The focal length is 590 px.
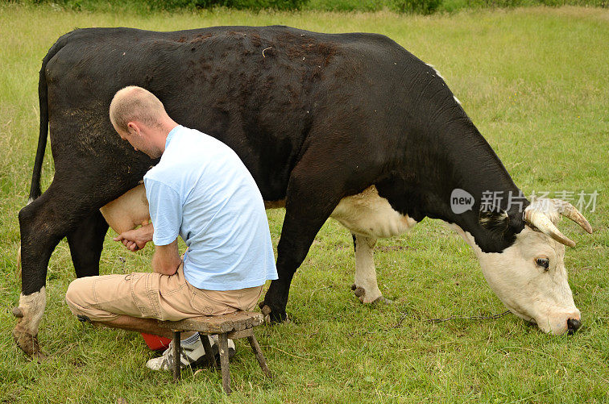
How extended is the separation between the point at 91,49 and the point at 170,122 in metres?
1.39

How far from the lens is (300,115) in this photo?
4.55 m

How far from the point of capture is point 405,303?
218 inches

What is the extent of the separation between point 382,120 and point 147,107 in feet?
6.26

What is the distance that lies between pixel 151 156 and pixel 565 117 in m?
10.1

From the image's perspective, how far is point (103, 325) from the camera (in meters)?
4.09

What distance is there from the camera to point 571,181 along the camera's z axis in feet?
27.1

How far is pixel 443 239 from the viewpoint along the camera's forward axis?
6.92 m

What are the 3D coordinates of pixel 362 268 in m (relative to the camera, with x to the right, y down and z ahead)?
(0.55, 0.64, 5.59)

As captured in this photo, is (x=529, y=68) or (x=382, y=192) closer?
(x=382, y=192)

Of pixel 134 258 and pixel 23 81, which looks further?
pixel 23 81

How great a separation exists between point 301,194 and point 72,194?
5.66ft

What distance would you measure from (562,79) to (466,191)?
35.3 feet

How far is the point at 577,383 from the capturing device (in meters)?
4.02

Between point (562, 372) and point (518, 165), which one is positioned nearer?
point (562, 372)

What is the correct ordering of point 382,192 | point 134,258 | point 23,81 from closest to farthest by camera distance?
point 382,192, point 134,258, point 23,81

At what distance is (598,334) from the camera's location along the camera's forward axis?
4723 mm

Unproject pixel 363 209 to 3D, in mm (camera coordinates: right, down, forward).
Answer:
(509, 62, 5037)

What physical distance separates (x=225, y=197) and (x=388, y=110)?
68.2 inches

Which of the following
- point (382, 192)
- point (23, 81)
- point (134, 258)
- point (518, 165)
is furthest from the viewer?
point (23, 81)

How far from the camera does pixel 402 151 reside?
4.78 m

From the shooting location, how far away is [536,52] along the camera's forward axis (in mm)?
16589

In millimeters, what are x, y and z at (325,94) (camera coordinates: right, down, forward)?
(166, -834, 4556)
